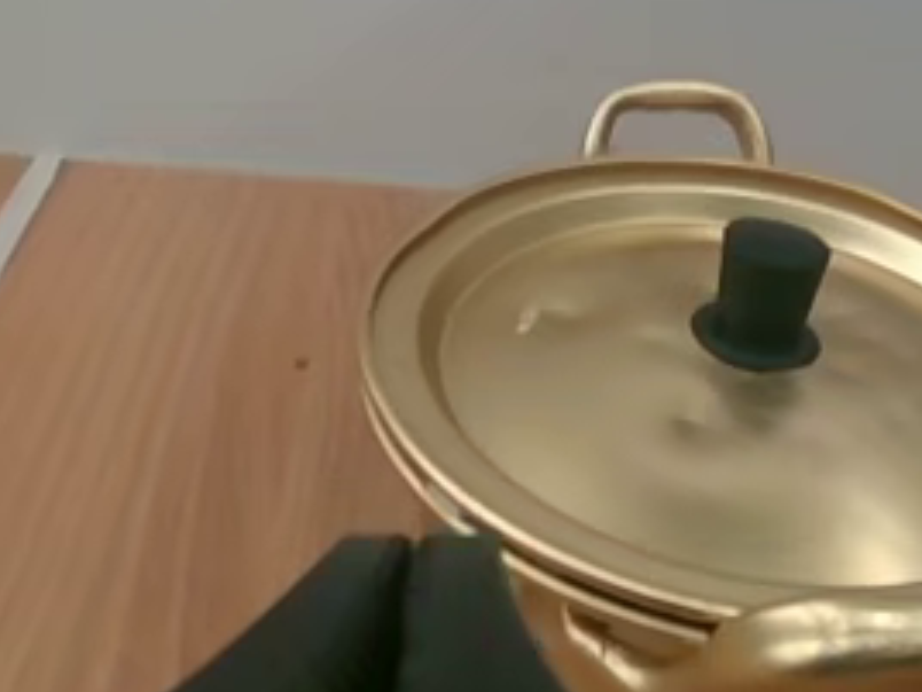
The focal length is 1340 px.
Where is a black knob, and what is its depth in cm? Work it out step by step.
Location: (762, 290)
Endpoints: (752, 369), (770, 218)
Span in the image = √((770 - 752)² + (369 - 218)²) = 152 px
Real span ≈ 3.2 cm
Distance from the camera = focal length · real span / span in the image = 1340 · 3.2 / 152 = 28.2 cm
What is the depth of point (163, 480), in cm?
34.2
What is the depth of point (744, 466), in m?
0.253
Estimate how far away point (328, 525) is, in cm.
33.4
